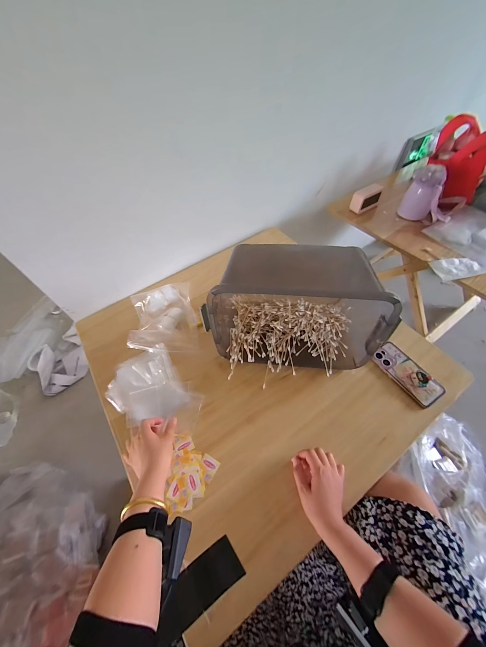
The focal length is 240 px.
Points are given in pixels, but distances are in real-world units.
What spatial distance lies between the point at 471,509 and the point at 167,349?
1.162m

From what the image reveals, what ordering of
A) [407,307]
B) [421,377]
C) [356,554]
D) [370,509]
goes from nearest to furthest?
[356,554]
[370,509]
[421,377]
[407,307]

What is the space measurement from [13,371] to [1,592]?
38.54 inches

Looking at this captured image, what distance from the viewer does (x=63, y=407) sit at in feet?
3.580

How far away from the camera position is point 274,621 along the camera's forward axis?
0.545m

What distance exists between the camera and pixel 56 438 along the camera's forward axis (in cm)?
103.1

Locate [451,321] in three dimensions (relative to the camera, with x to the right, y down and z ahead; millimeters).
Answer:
(1094, -10, 1244)

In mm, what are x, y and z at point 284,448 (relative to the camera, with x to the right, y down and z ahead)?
(92, 277, 524)

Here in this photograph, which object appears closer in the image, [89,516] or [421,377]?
[421,377]

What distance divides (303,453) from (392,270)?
1121mm

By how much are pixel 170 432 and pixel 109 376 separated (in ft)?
0.934

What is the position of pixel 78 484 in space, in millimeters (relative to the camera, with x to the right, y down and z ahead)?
(-618, 604, 890)

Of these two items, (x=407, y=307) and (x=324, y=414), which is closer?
(x=324, y=414)

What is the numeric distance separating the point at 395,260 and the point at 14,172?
5.895ft

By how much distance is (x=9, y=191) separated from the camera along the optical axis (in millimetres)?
533

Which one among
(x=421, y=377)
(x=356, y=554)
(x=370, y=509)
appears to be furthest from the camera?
(x=421, y=377)

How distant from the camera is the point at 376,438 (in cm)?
53.2

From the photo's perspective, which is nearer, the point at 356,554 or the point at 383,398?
the point at 356,554

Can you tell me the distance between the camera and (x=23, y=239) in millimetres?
570

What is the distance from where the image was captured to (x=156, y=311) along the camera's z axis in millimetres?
711

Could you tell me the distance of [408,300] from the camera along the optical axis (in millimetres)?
1179

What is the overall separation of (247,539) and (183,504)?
0.135 meters

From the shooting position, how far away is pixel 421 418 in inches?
21.01
